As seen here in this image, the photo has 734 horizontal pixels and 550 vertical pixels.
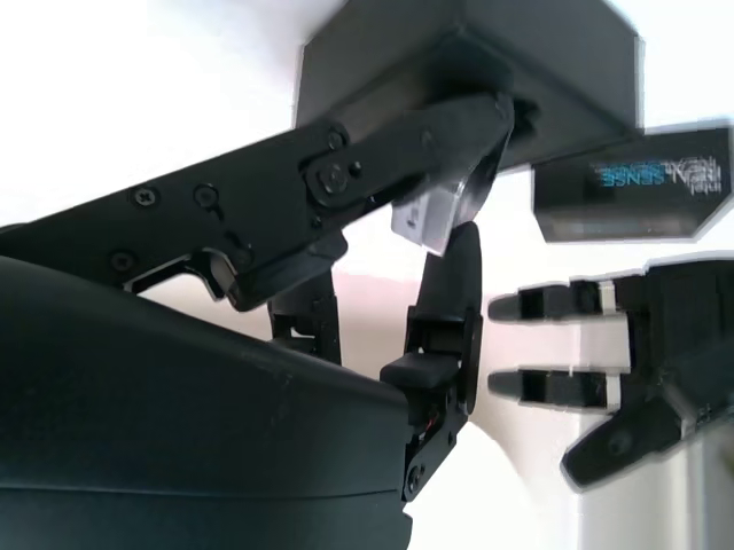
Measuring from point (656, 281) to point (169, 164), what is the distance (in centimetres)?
32.3

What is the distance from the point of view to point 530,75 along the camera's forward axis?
123 mm

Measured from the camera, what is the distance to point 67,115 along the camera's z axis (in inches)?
9.98

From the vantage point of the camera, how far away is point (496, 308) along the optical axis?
33.7 cm

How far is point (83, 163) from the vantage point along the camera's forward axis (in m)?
0.333

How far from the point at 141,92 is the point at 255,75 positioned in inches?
2.61

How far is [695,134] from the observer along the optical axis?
0.220 metres

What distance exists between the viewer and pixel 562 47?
12.5 cm

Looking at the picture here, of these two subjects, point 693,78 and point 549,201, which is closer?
point 693,78

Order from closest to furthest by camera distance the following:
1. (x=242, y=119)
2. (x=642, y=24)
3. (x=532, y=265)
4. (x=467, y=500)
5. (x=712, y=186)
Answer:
(x=642, y=24)
(x=712, y=186)
(x=242, y=119)
(x=532, y=265)
(x=467, y=500)

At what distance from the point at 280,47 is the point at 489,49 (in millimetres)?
102

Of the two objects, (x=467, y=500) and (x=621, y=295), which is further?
(x=467, y=500)

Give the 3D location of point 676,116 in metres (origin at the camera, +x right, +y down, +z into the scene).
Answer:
(0.142, -0.076, 0.212)

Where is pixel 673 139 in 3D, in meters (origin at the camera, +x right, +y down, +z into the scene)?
(0.149, -0.068, 0.223)

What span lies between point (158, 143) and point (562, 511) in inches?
53.02

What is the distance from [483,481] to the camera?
1046 mm

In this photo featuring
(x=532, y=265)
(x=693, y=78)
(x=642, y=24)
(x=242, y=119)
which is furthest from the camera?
(x=532, y=265)

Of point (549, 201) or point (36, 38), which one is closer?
point (36, 38)

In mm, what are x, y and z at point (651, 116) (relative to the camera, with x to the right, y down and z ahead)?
(132, -76, 214)

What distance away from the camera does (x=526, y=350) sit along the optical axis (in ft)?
3.716

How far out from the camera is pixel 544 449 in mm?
1200

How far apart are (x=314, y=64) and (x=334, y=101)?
0.091 feet

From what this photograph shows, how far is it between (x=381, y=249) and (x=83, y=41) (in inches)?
18.14
